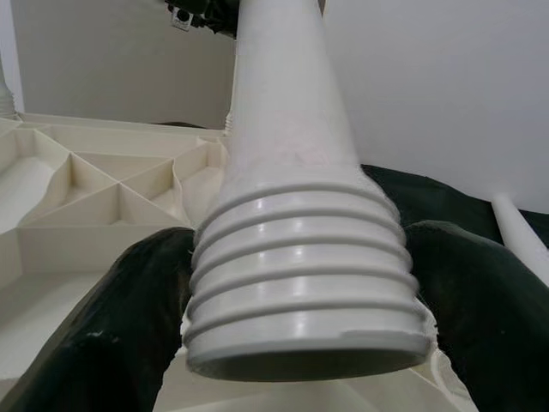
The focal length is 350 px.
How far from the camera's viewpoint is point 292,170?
7.4 cm

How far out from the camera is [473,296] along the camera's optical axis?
0.216ft

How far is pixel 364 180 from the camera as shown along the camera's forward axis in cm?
7.8

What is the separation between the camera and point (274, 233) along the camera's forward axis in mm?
64

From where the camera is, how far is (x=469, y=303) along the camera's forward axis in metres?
0.067

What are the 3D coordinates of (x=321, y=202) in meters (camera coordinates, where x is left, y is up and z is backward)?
(-0.009, 0.000, -0.067)

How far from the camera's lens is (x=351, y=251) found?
6.4cm

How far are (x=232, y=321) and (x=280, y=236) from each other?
1.7 cm

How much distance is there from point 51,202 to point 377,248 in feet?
0.962

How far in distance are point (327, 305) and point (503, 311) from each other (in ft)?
0.103

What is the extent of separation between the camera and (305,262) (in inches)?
2.36

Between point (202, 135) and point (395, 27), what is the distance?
318 mm

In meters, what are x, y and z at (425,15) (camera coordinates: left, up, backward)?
(-0.208, 0.253, -0.475)

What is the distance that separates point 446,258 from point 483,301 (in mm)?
12

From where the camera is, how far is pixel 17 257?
0.197 meters

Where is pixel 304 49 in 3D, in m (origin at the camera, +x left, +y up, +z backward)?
(-0.010, 0.051, -0.118)

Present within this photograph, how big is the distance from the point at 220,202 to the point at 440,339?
56 millimetres

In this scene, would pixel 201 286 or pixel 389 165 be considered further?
pixel 389 165

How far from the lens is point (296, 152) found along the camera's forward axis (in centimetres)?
8.1

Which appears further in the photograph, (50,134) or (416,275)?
(50,134)

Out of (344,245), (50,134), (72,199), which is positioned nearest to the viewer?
(344,245)

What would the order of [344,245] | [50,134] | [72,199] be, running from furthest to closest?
[50,134], [72,199], [344,245]

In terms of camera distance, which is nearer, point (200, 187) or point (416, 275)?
point (416, 275)
